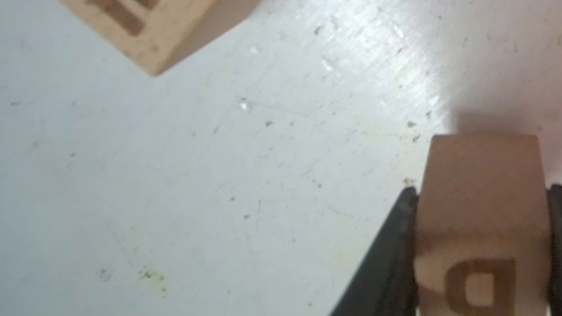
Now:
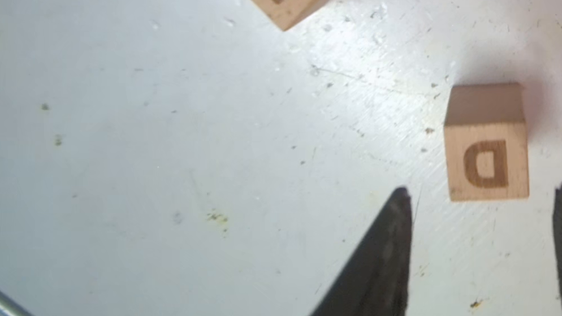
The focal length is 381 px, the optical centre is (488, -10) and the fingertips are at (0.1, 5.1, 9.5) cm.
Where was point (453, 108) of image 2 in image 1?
[434, 176]
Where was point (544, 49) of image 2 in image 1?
out of view
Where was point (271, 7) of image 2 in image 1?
[127, 41]
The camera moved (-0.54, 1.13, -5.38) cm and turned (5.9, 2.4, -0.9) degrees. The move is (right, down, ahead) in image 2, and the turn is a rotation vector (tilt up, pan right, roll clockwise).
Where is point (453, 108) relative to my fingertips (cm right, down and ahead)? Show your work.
Match in image 1: (434, 176)
Lens distortion: small
Without the rotation = (434, 176) rotated by (-5.9, -2.4, 0.9) degrees = (410, 228)
Shift in y = 228 − 108 = 120 px
Pixels from centre = 228 − (-10) = 238 px
Depth = (focal length × move down − pixels from centre × move ahead) / shift = (381 × 1.13 − 238 × (-5.38)) / 120 = (430.53 − (-1280.44)) / 120 = 1710.97 / 120 = 14.3 cm
Right of the camera ≈ -1.3 cm
Down from the camera ≈ 4.1 cm
From the fingertips = (right, down, depth) − fingertips = (-1.3, 4.1, 14.3) − (0.1, 5.1, 9.5) = (-1.4, -1.0, 4.8) cm
Between the fingers? no
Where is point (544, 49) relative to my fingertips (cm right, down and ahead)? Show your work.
Match in image 1: out of view, so can't triangulate
Estimated depth ≈ 16.1 cm
Right of the camera ≈ 2.4 cm
Down from the camera ≈ 2.3 cm
From the fingertips = (right, down, depth) − fingertips = (2.4, 2.3, 16.1) − (0.1, 5.1, 9.5) = (2.3, -2.8, 6.6) cm
Between the fingers? no
